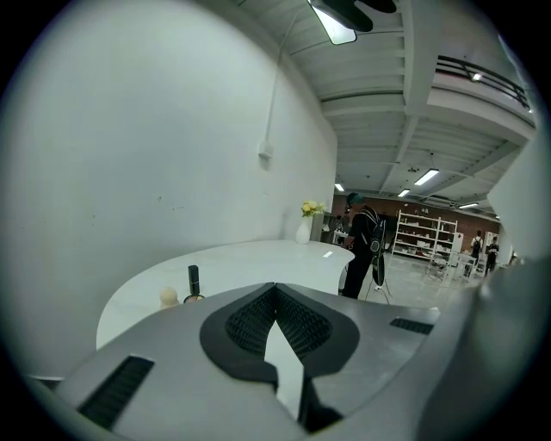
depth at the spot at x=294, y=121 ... 0.996 m
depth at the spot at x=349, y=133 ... 2.051 m
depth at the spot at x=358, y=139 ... 2.154 m
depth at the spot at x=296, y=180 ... 1.163 m
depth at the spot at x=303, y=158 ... 1.206 m
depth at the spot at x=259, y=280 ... 0.391 m
